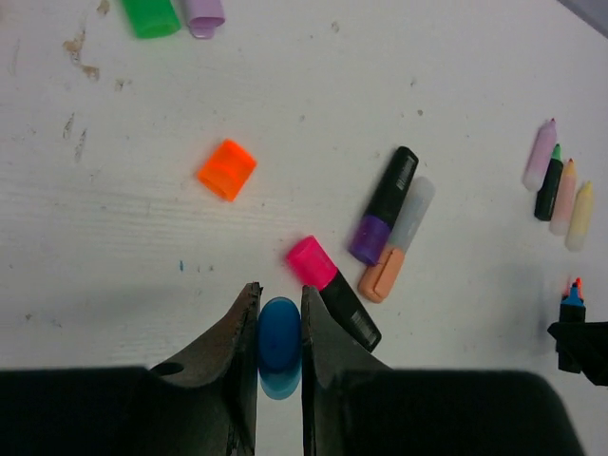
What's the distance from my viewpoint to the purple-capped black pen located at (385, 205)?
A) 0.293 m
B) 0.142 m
A)
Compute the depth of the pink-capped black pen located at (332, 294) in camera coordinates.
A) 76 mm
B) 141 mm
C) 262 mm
C)
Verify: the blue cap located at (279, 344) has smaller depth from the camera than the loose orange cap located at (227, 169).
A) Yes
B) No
A)
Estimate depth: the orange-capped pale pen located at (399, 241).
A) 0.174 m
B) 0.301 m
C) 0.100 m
B)
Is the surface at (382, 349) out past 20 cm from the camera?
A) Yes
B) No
A)
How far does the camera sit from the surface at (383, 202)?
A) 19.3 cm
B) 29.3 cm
B)
